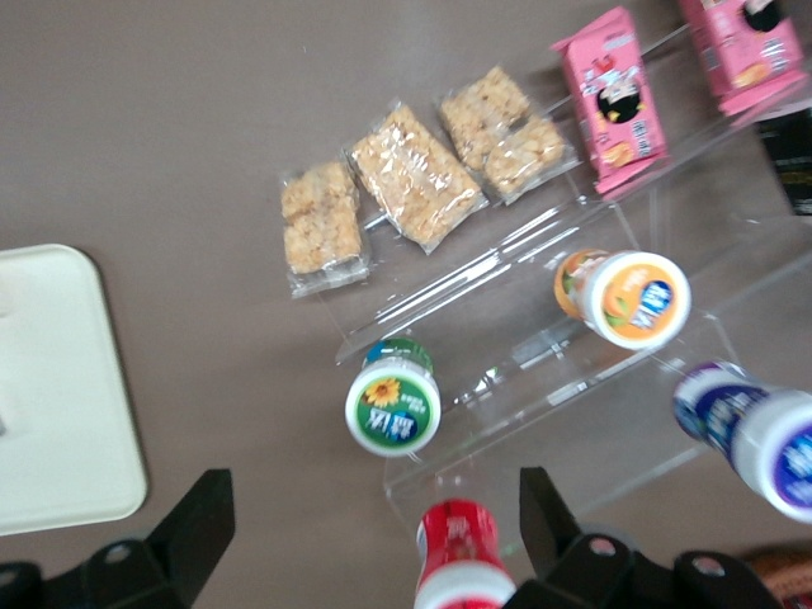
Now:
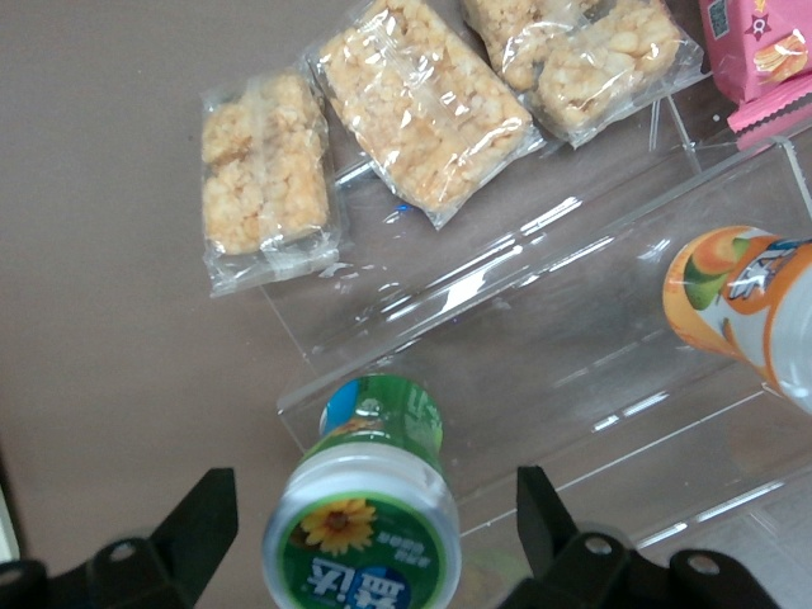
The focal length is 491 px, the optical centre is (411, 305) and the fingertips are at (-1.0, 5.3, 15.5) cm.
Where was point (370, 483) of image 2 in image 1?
[397, 371]
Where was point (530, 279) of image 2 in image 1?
[483, 281]
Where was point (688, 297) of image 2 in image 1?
[563, 288]
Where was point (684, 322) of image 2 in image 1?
[563, 302]
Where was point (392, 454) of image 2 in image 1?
[407, 362]
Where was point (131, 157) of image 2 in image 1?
[231, 214]
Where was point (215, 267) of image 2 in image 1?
[293, 280]
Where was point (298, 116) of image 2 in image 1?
[342, 188]
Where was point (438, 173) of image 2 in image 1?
[427, 221]
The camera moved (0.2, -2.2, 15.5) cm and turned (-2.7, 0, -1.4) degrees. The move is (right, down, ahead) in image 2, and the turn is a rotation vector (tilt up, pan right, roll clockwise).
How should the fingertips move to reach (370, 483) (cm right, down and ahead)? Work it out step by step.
Same point in image 1: (397, 371)
Lens distortion: small
With the camera's turn undone = (397, 371) rotated by (2.7, 0, 1.4) degrees = (396, 347)
Disparity in y = 347 - 483 = -136 px
Pixels from centre = 347 - 305 = 42 px
Depth = (focal length × move down - pixels from centre × move ahead) / disparity = (491 × (-2.2) - 42 × 15.5) / (-136) = (-1080.2 - 651) / (-136) = -1731.2 / (-136) = 12.7 cm
Right of the camera = (x - centre x) × depth / focal length = (370 - 411) × 12.7 / 491 = -1.1 cm
Down from the camera = (y - centre y) × depth / focal length = (483 - 305) × 12.7 / 491 = 4.6 cm
Offset = (right, down, depth) - fingertips = (-1.1, 4.6, 12.7) - (-1.0, 5.3, 15.5) = (-0.1, -0.7, -2.8) cm
Would the fingertips close on that exact spot? maybe
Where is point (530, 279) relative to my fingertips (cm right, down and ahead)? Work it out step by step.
Same point in image 1: (483, 281)
Lens distortion: small
With the camera's turn undone = (483, 281) rotated by (2.7, 0, 1.4) degrees = (484, 260)
Disparity in x = 484 - 530 = -46 px
Pixels from centre = 484 - 411 = 73 px
Depth = (focal length × move right - pixels from centre × move ahead) / disparity = (491 × 0.2 - 73 × 15.5) / (-46) = (98.2 - 1131.5) / (-46) = -1033.3 / (-46) = 22.5 cm
Right of the camera = (x - centre x) × depth / focal length = (530 - 411) × 22.5 / 491 = 5.5 cm
Down from the camera = (y - centre y) × depth / focal length = (279 - 305) × 22.5 / 491 = -1.2 cm
Offset = (right, down, depth) - fingertips = (5.5, -1.2, 22.5) - (-1.0, 5.3, 15.5) = (6.5, -6.5, 7.0) cm
Would the fingertips close on that exact spot? no
